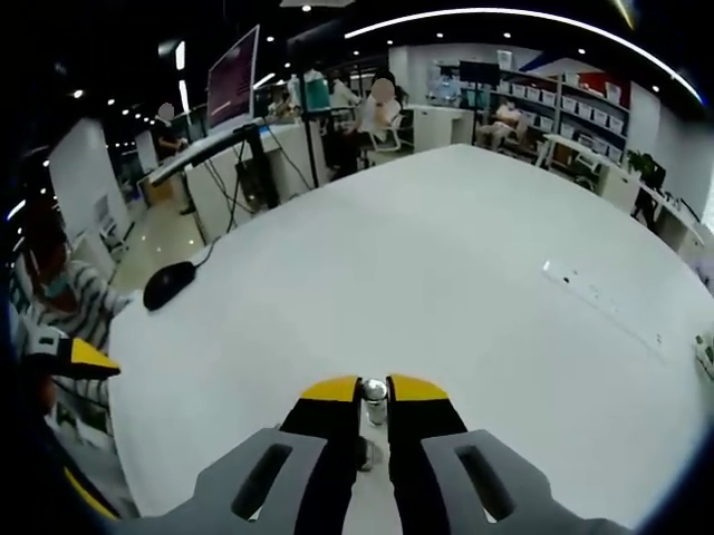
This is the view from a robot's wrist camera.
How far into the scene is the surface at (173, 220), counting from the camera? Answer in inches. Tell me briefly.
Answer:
About 93.0 inches.
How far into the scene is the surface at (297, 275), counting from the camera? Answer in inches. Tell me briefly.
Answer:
About 10.9 inches.
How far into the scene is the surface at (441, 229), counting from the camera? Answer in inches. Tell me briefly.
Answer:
About 13.0 inches.
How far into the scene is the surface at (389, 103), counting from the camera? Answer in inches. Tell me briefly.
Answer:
About 63.2 inches.
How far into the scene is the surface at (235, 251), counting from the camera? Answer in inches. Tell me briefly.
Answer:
About 13.0 inches.
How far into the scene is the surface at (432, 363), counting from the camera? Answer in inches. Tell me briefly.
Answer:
About 7.3 inches.
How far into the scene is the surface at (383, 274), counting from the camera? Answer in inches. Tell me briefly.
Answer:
I'd say 10.6 inches.
